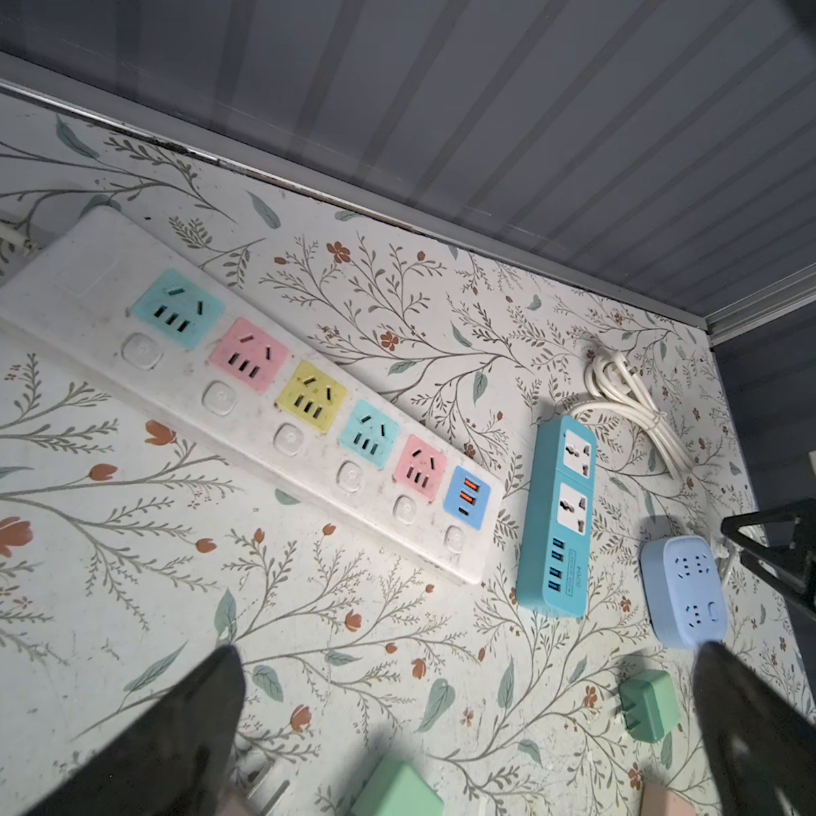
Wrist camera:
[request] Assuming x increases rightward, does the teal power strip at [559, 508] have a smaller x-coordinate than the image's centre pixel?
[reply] no
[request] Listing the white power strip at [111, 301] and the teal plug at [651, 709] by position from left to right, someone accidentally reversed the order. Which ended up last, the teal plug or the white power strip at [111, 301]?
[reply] the white power strip
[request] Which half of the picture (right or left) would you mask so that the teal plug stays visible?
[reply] left
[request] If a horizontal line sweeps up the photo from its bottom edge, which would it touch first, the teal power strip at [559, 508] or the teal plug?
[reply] the teal plug
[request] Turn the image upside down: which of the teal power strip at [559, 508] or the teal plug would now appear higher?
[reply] the teal plug
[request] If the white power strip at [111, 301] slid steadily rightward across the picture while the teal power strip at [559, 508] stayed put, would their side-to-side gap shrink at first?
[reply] yes
